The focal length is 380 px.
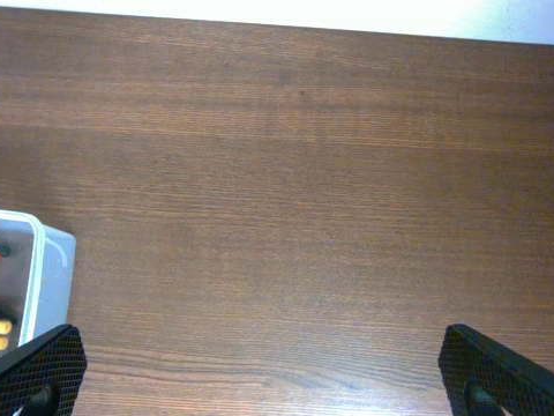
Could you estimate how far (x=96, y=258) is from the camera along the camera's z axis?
1.323ft

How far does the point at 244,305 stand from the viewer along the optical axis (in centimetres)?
41.2

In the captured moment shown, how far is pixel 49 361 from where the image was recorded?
0.257 ft

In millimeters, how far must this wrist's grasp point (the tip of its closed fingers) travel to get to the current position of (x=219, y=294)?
327

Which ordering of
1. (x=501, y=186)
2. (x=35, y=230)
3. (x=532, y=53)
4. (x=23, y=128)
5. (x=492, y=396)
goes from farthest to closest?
(x=532, y=53), (x=501, y=186), (x=23, y=128), (x=35, y=230), (x=492, y=396)

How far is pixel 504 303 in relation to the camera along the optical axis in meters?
0.442

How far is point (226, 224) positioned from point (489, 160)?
1.079ft

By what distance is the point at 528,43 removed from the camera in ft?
1.637

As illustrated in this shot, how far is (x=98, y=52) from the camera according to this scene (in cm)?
43.9

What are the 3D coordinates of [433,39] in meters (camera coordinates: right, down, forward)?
(0.199, -0.215, 0.486)

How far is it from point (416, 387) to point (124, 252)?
0.355 metres

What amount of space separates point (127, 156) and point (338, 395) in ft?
1.166

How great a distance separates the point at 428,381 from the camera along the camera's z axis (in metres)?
0.420

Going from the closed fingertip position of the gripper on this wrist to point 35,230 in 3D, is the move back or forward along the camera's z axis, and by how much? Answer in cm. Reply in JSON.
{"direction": "forward", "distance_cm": 21.1}

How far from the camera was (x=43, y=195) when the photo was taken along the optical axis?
40.8 cm

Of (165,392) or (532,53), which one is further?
(532,53)

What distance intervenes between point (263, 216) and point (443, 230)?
0.212 m

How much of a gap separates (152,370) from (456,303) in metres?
0.346

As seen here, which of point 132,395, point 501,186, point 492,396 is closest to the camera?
point 492,396

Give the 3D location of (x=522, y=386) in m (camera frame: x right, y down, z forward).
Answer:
(0.044, 0.032, 0.069)

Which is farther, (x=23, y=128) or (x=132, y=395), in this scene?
(x=23, y=128)

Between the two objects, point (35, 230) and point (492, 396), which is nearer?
point (492, 396)

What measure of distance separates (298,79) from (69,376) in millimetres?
429

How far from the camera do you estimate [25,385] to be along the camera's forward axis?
0.071 meters

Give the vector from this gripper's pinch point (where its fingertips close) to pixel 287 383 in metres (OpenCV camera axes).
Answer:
(0.017, 0.154, 0.310)

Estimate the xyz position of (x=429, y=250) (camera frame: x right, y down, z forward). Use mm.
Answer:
(177, 49, 443)

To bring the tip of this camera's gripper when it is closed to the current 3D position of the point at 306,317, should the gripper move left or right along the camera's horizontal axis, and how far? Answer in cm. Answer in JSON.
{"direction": "right", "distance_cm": 3.7}
